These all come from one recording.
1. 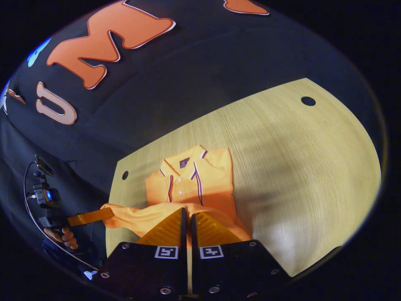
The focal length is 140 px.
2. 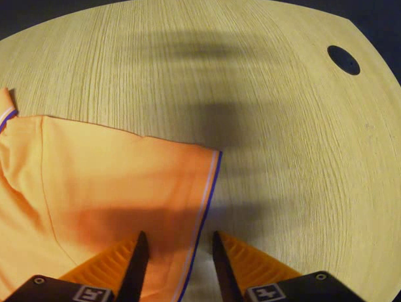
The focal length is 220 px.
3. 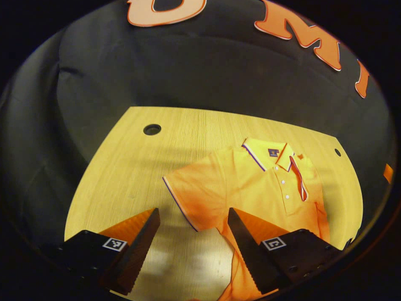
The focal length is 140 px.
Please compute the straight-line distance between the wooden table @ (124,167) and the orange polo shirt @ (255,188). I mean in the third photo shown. The wooden table @ (124,167) and the orange polo shirt @ (255,188) are 32.5 centimetres apart.
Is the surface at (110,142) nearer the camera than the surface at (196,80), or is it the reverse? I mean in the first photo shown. Between the surface at (110,142) and the surface at (196,80), the one more in the foreground is the surface at (196,80).
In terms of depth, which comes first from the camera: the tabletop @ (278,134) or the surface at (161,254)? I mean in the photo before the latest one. Looking at the tabletop @ (278,134) and the surface at (161,254), the camera sits closer to the surface at (161,254).
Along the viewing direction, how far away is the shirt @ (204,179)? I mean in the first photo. The camera sees the shirt @ (204,179) at a depth of 34.8 centimetres.
